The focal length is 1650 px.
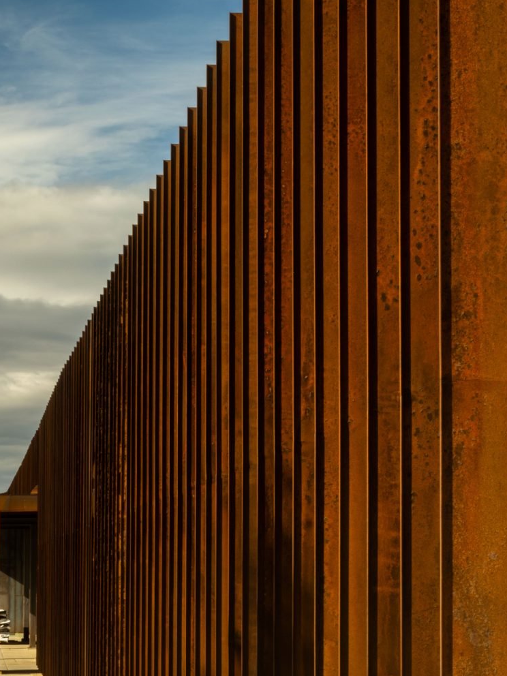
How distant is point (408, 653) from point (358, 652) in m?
0.37

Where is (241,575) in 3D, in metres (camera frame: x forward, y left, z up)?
(8.50, 0.06, -1.20)

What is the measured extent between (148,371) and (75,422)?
750 cm

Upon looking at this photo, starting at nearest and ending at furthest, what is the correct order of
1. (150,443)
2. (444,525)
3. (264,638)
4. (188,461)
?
(444,525) < (264,638) < (188,461) < (150,443)

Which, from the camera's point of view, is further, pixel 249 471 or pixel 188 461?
pixel 188 461

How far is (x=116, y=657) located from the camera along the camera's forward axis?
47.9 ft

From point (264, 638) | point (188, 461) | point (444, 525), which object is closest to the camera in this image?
point (444, 525)

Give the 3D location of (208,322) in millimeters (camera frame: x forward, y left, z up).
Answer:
(9866, 268, 93)

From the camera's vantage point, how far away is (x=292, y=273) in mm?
7593

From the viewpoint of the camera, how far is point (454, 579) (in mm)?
6003

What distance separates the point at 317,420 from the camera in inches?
281

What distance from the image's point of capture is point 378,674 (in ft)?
20.8

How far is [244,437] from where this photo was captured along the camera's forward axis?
859 cm

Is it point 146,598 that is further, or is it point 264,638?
point 146,598

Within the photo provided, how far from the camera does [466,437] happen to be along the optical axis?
19.7ft

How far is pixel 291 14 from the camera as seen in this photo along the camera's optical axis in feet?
25.4

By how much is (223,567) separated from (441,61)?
3.88 metres

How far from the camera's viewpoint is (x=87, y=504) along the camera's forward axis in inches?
713

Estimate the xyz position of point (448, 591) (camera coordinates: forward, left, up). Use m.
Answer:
(5.99, -0.70, -0.91)

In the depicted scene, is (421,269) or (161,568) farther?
(161,568)

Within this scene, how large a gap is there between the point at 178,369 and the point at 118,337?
4.19m

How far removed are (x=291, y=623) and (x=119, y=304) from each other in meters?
8.13

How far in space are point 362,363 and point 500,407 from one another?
2.56 ft
